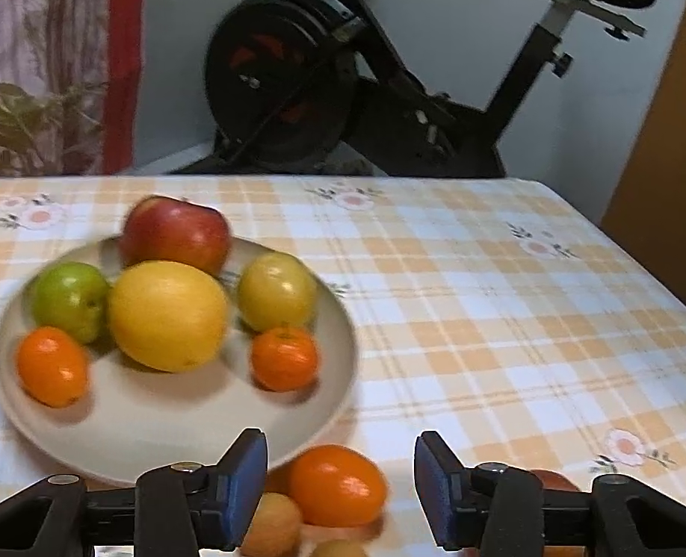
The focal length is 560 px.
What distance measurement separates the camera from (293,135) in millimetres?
1414

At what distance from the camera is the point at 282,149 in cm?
145.3

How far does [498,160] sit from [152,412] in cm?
111.1

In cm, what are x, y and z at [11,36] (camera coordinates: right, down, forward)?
(-48.4, -36.5, 66.4)

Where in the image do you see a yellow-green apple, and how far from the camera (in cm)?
(276, 291), 30.5 cm

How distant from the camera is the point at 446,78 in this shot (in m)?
1.42

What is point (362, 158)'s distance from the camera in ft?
4.94

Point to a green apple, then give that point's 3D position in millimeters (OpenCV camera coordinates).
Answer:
[69, 302], at (-139, 11, 262)

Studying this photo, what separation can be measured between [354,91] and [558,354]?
1054 millimetres

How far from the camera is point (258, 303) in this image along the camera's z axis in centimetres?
30.4

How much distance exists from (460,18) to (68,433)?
1.40m

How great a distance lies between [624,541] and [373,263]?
1.151ft

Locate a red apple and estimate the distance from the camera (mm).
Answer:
[175, 237], 299 mm

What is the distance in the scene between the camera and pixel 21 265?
338 millimetres

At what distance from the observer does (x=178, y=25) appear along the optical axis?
1.41 meters

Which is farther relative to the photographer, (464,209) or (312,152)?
(312,152)

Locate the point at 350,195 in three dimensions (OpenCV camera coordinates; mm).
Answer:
(6, -75, 504)

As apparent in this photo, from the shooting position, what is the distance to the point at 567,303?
0.42 meters

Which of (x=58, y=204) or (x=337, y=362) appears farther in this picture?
(x=58, y=204)

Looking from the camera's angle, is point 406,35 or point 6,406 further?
point 406,35

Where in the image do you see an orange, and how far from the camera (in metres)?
(338,485), 0.221 metres

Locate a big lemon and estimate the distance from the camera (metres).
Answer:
[168,315], 0.258 metres
